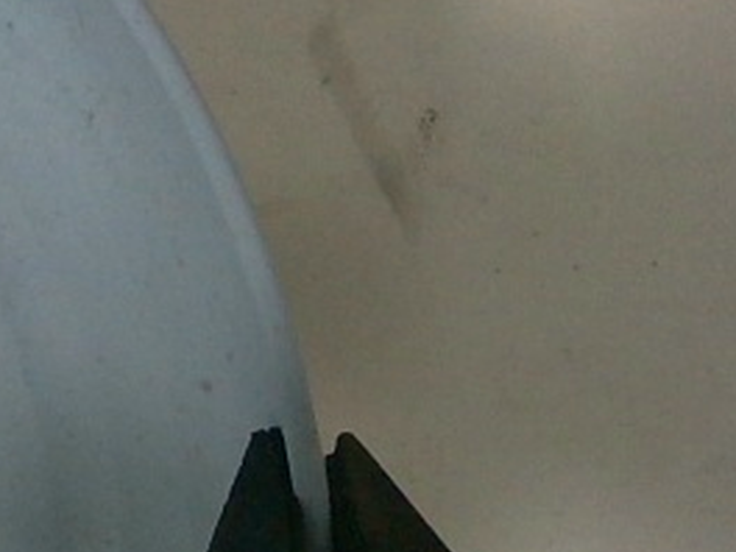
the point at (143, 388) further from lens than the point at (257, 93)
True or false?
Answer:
false
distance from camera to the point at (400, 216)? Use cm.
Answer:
19.1
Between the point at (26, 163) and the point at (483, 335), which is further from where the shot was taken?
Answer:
point at (483, 335)
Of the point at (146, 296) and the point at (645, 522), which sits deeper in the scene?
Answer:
point at (645, 522)
